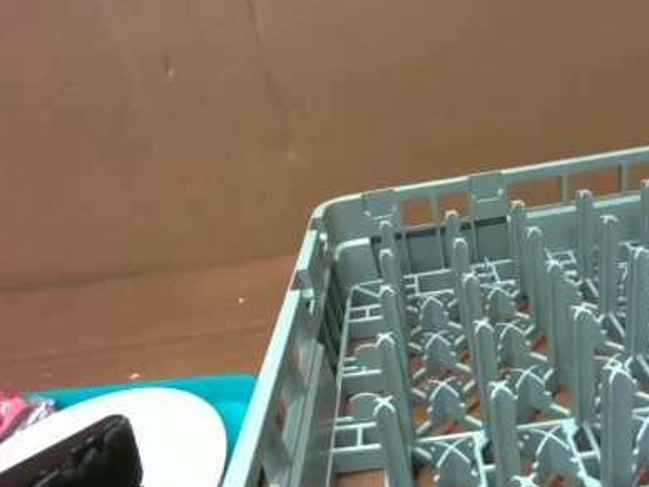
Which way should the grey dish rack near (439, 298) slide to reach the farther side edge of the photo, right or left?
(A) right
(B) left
B
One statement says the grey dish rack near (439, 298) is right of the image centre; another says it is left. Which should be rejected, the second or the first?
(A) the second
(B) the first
A
